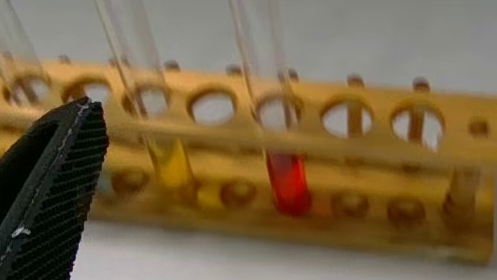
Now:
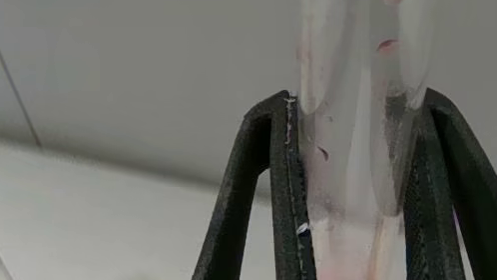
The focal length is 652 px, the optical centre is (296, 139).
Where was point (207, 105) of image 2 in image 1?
out of view
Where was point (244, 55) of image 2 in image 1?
out of view
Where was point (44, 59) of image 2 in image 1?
out of view
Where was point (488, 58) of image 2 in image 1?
out of view
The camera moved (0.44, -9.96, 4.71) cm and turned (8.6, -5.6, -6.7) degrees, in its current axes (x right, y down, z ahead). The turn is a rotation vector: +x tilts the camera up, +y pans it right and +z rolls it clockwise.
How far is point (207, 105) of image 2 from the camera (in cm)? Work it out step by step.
Same point in image 1: out of view, so can't triangulate
Depth by eye ~ 42.4 cm
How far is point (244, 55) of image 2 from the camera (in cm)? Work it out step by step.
Same point in image 1: out of view, so can't triangulate
Depth by eye ~ 38.4 cm
